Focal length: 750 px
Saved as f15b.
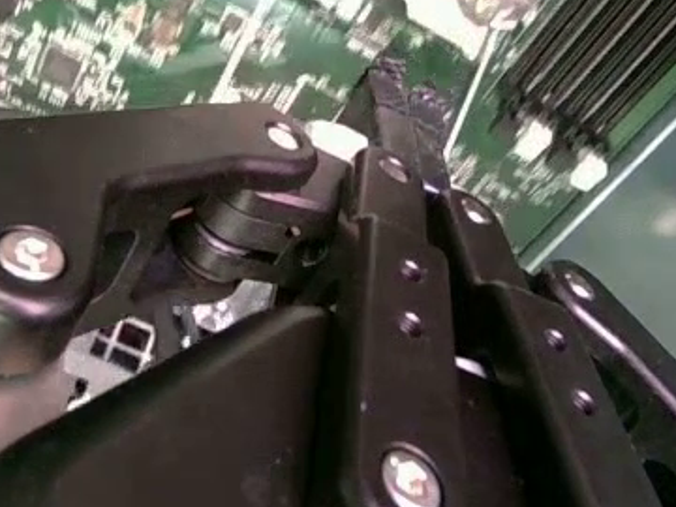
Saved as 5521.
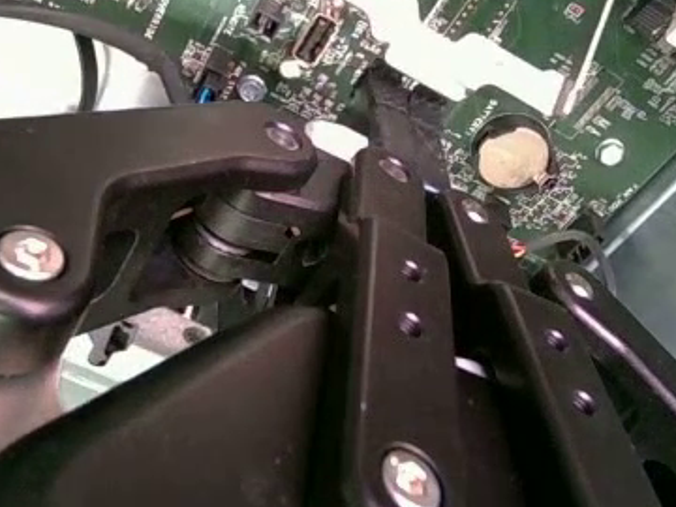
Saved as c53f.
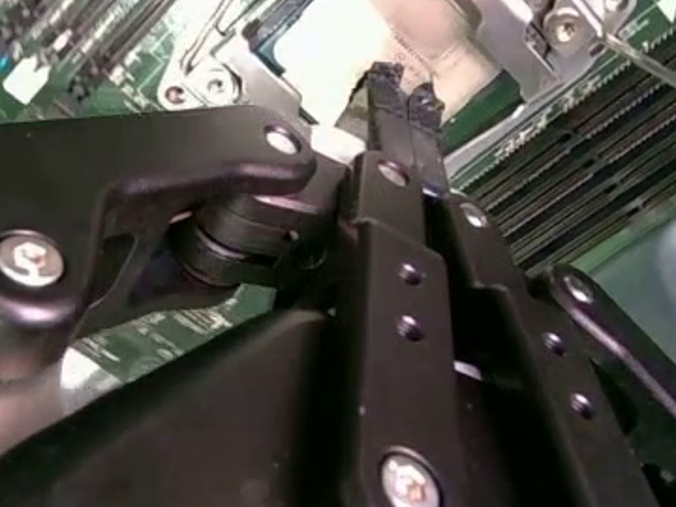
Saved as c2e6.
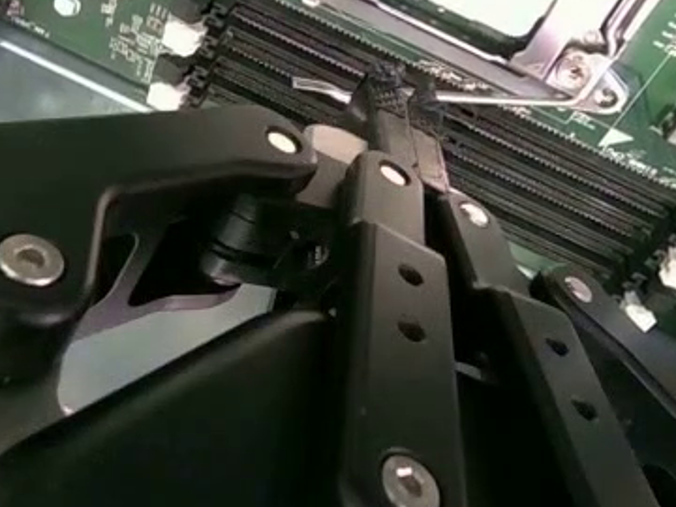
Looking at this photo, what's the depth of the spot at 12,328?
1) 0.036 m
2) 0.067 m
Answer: 2
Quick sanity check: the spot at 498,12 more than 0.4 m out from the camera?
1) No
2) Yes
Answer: 1
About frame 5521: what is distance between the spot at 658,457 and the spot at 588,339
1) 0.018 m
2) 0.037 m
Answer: 1
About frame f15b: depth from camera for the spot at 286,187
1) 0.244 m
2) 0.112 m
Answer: 2
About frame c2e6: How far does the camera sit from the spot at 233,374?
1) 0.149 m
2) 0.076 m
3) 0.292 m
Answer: 2
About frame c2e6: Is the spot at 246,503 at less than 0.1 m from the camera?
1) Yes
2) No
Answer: 1
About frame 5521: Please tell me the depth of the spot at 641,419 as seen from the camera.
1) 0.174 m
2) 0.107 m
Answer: 2
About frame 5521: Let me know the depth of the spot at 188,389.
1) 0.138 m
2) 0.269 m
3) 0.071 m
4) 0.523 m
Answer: 3
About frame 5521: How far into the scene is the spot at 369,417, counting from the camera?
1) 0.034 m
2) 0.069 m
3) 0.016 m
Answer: 2
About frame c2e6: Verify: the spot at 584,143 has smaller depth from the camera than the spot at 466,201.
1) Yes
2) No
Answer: 2
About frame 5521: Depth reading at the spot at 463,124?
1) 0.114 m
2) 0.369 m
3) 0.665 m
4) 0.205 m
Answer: 4
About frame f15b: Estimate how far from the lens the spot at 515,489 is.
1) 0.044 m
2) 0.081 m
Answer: 2
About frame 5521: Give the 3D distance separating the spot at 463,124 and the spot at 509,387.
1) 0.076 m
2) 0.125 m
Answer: 2
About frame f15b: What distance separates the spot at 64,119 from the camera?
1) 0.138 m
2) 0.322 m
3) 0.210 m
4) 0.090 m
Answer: 4
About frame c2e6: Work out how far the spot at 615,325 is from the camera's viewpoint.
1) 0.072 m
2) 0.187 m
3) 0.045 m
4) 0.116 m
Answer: 4
